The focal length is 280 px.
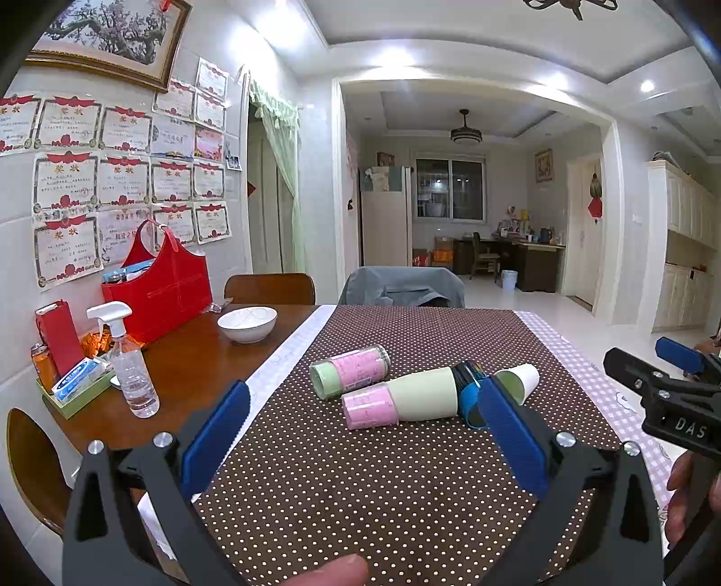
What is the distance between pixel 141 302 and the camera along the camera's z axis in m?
0.61

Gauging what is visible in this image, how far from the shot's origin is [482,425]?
359 mm

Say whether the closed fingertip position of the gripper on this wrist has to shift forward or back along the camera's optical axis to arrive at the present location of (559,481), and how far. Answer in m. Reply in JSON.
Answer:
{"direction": "back", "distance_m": 0.084}

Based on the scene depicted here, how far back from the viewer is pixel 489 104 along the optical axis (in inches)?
107.97

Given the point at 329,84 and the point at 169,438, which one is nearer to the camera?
the point at 169,438

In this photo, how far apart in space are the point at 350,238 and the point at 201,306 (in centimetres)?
227.7

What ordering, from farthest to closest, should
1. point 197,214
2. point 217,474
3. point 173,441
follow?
point 197,214, point 217,474, point 173,441

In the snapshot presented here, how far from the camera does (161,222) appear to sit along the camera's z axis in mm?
866

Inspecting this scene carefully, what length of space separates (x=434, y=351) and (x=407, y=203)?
11.524 feet

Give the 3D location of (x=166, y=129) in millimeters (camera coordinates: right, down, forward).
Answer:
(-823, -722, 771)

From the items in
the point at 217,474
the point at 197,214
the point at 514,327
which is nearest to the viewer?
the point at 217,474

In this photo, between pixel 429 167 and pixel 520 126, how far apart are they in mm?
1936

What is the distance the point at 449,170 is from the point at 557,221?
2224mm

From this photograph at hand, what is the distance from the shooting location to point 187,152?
942mm

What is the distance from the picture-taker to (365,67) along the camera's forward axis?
1.94m

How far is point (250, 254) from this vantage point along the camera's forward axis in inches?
63.79

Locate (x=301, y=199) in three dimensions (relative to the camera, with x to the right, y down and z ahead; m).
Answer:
(-0.560, -0.924, 2.366)

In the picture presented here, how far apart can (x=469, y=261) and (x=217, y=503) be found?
4850 mm

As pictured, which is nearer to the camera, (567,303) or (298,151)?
(298,151)

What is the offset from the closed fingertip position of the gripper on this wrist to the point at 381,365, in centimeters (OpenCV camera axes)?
(3.3, 7.7, 34.6)

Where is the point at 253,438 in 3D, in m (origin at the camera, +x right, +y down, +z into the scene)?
(-0.161, 0.202, 0.351)

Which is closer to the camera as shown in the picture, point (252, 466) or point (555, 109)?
point (252, 466)

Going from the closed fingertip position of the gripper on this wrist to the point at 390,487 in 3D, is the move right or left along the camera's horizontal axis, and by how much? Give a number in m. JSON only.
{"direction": "right", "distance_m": 0.033}

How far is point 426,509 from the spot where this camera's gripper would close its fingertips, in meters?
0.23

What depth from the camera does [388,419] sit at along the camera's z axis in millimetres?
365

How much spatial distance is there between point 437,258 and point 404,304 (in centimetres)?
396.8

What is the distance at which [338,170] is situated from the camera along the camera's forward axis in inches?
90.76
